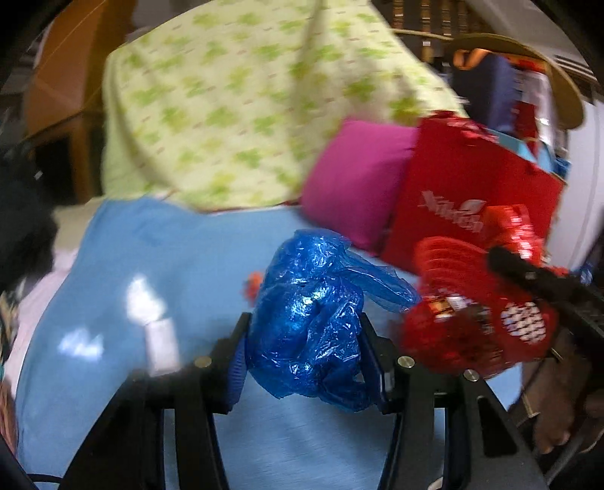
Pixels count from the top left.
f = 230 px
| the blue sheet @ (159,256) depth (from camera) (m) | 0.446 |
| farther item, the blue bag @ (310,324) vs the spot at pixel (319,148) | spot at pixel (319,148) |
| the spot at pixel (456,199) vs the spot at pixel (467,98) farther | spot at pixel (467,98) |
